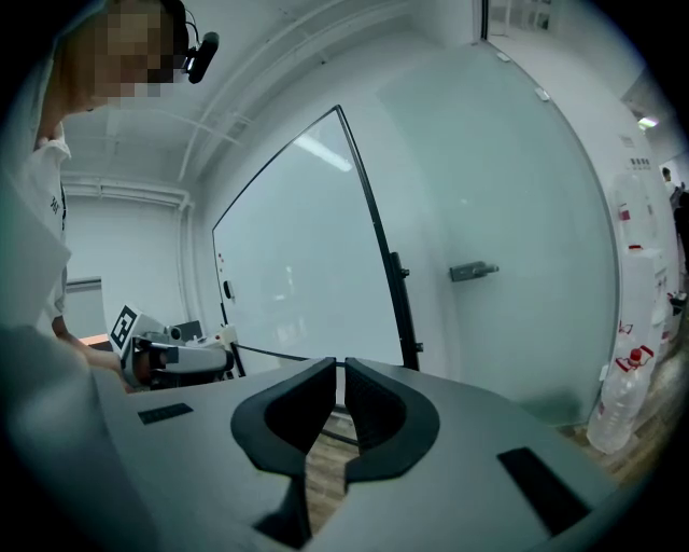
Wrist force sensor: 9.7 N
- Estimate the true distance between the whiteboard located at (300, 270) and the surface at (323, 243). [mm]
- 138mm
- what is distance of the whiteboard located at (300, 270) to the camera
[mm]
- 581mm
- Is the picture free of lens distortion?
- No, strong fisheye distortion
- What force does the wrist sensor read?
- The wrist force sensor reads 9.7 N.
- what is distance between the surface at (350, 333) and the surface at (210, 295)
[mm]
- 2354mm
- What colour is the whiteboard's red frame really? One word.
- Black
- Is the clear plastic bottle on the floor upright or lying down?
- Standing upright
